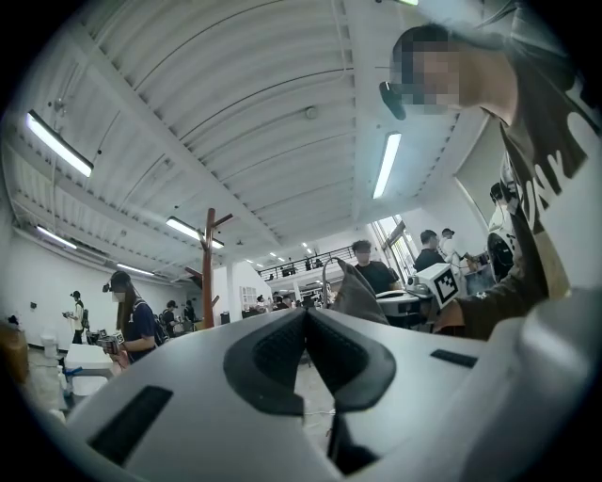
What distance separates the surface at (286, 259) from the camera?
A) 4.55 meters
B) 7.70 meters
A
Which sits closer to the camera, the surface at (372, 134) or the surface at (375, 329), in this frame?
A) the surface at (375, 329)
B) the surface at (372, 134)
A
depth check: the surface at (260, 246) beyond the surface at (402, 250)?
A) Yes
B) No
B
Verify: the surface at (403, 143) has smaller depth from the camera than the surface at (229, 279).
A) No
B) Yes
B
Kindly provide the distance between the surface at (402, 250) and the surface at (375, 329).
A) 5.61 meters
B) 11.26 meters
A
Calculate the distance from the surface at (286, 259) to the surface at (403, 143).
A) 4.14 meters
B) 8.75 meters
A
